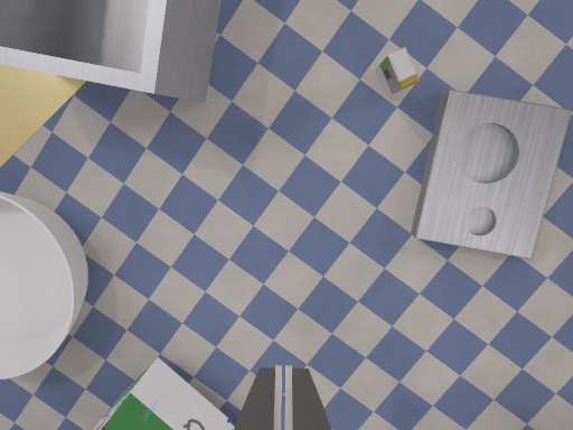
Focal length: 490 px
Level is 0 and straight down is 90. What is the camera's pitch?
79°

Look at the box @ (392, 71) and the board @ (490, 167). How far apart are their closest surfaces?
2 centimetres

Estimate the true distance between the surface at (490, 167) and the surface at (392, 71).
8 centimetres

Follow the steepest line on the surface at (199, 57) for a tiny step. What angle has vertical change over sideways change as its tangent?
90°

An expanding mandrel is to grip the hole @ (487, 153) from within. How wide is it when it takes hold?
3 centimetres

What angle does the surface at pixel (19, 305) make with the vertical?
90°

